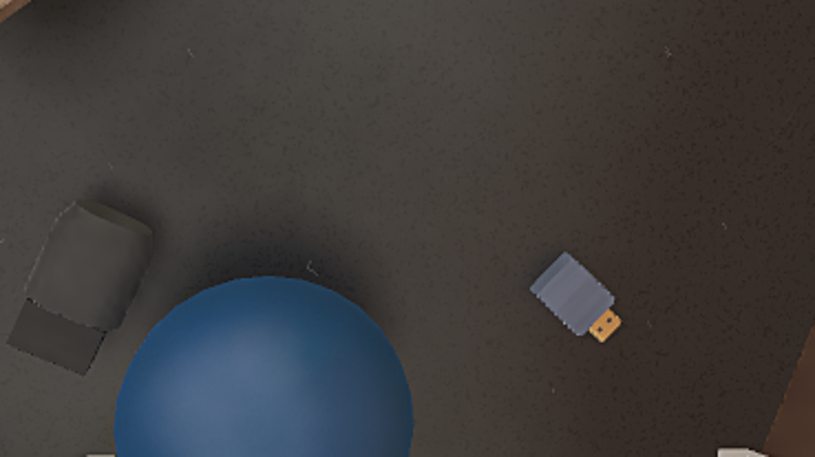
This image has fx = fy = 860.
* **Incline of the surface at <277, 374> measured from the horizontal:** 37 degrees
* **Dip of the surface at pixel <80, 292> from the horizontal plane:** 1 degree
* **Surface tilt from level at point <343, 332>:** 66 degrees
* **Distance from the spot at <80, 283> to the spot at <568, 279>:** 12.2 centimeters
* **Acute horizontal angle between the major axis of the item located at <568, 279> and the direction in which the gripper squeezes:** 45 degrees
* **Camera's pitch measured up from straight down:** 13 degrees
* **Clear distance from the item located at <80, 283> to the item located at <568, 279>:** 9.9 centimeters
